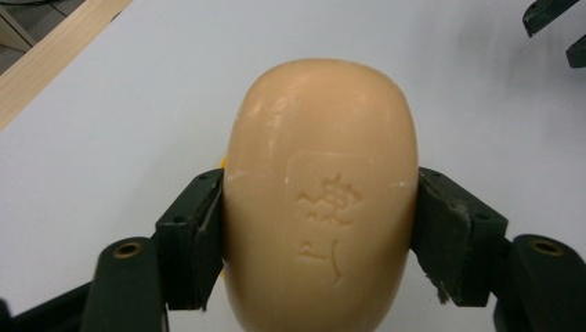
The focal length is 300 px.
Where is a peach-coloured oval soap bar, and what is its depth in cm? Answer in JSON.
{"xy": [319, 176], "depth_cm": 7.2}
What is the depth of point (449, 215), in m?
0.073
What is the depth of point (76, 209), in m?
0.234
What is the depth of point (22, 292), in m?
0.206
